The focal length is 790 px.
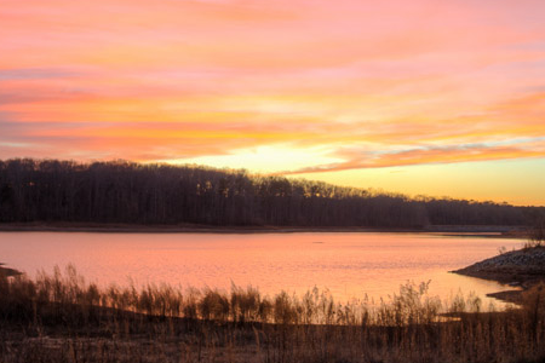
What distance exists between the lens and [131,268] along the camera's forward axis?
50.3 meters

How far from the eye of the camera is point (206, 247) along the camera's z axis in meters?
80.5

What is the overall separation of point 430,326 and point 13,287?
15.4 meters

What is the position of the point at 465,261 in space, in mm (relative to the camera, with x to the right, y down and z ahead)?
(16423, 6810, 66519)

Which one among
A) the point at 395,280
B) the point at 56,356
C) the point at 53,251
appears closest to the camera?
the point at 56,356

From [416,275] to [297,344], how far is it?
114 ft

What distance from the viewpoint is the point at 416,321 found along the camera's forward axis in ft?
63.8

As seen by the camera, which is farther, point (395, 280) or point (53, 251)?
point (53, 251)

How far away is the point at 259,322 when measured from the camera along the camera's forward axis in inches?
994

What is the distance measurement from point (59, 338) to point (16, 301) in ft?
18.1

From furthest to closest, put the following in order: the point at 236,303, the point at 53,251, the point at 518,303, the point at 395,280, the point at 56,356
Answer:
1. the point at 53,251
2. the point at 395,280
3. the point at 518,303
4. the point at 236,303
5. the point at 56,356

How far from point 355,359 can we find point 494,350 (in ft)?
9.67

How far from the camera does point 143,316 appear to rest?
25.4m

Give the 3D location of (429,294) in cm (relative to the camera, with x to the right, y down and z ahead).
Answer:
(735, 526, 3687)

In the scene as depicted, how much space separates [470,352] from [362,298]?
60.9ft

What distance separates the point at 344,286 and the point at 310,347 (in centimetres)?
2518

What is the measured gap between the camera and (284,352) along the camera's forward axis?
14.8 metres

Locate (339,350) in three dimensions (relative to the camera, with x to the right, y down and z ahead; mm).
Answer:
(1282, 3135, 15001)

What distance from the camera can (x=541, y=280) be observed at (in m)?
46.4

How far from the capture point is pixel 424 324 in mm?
18133

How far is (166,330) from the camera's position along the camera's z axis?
2259 centimetres

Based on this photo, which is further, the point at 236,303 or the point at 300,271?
the point at 300,271

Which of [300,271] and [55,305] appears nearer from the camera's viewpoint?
[55,305]
